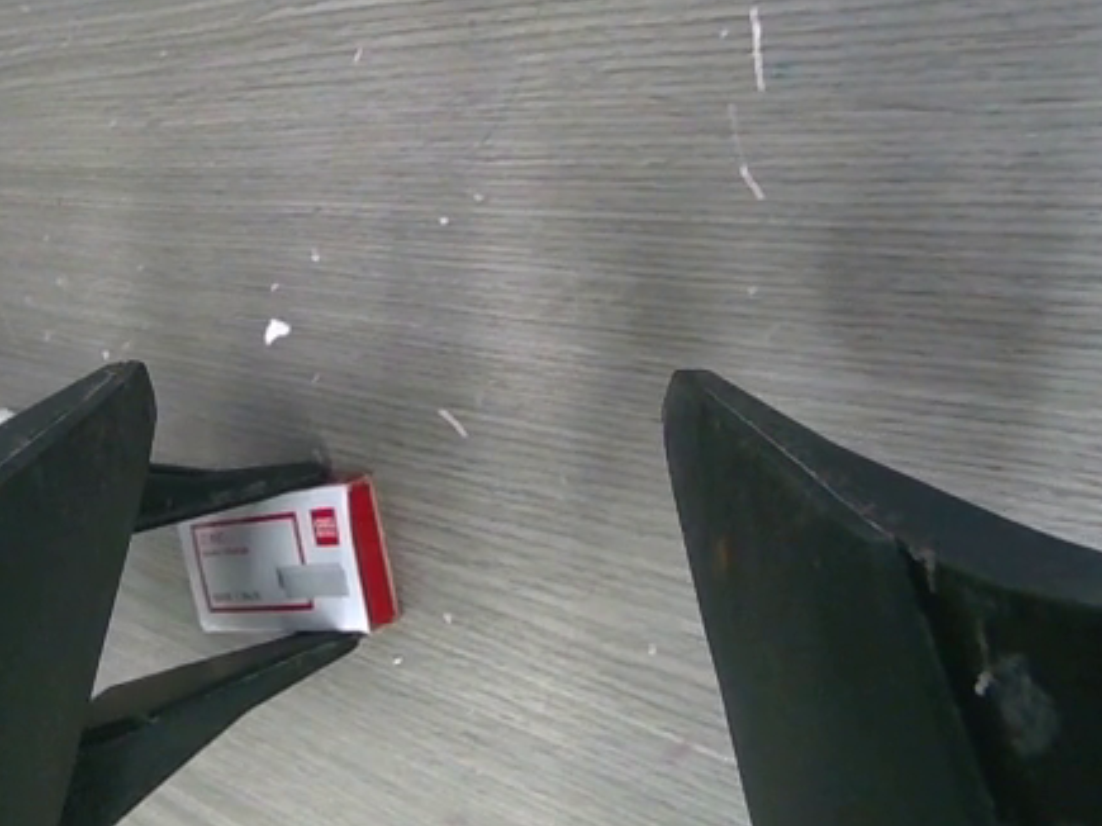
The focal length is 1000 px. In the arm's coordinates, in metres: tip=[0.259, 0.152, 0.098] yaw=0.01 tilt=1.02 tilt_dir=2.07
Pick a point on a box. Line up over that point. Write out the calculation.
Box: pixel (295, 561)
Spot straight below the gripper: (650, 345)
Error right in the image ≈ -0.098 m
Error up in the image ≈ -0.063 m
Image right, in the arm's axes = (cos(yaw), sin(yaw)) = (cos(0.01), sin(0.01)) = (1.000, 0.010)
Image up, in the arm's axes = (-sin(yaw), cos(yaw)) = (-0.010, 1.000)
Move = error right × image right + error up × image up = -0.098 × (1.000, 0.010) + (-0.063) × (-0.010, 1.000) = (-0.097, -0.064) m
New position = tip + move = (0.259, 0.152) + (-0.097, -0.064) = (0.162, 0.088) m
Length of the move = √((-0.097)² + (-0.064)²) = 0.116 m
Lined up already (within 0.02 m)? 0.116 ≥ 0.02, so no
